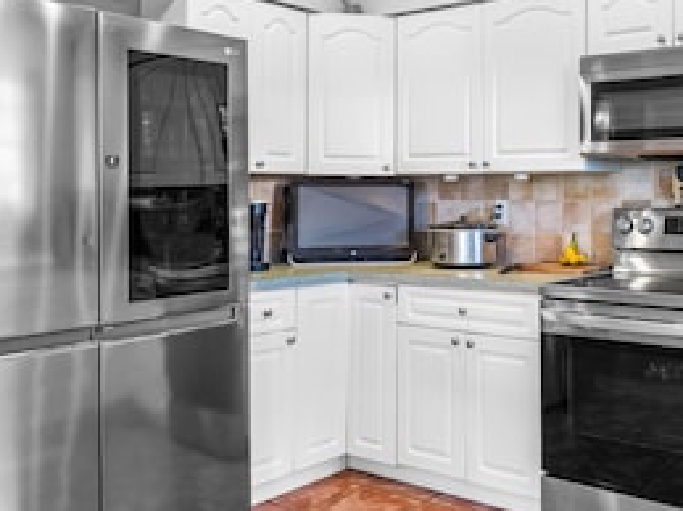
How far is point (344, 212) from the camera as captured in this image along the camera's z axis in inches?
153

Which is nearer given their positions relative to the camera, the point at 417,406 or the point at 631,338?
the point at 631,338

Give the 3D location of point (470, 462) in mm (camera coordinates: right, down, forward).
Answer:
(530, 815, 3263)

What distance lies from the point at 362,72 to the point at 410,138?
1.29ft

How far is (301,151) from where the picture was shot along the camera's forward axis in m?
3.76

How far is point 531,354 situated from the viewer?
301 centimetres

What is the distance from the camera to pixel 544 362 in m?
2.89

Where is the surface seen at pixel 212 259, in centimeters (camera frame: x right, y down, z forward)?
(-41, 0, 293)

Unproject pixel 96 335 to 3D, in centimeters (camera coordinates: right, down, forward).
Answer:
(-69, 22, 268)

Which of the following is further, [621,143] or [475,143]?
[475,143]

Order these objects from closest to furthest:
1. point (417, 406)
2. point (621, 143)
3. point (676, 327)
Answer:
point (676, 327) < point (621, 143) < point (417, 406)

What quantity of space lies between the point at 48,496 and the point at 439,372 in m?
1.40

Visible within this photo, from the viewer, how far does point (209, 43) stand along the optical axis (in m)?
2.84

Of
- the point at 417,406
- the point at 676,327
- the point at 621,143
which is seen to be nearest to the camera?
the point at 676,327

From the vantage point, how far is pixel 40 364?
257 centimetres

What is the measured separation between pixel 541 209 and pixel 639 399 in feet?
4.03

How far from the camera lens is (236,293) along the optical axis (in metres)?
3.01

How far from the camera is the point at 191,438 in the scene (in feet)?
9.58

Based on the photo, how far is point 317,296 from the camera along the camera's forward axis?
356 centimetres

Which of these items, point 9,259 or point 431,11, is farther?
point 431,11

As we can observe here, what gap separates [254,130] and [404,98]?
73cm

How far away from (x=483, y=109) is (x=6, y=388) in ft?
6.71

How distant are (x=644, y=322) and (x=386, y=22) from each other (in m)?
2.04
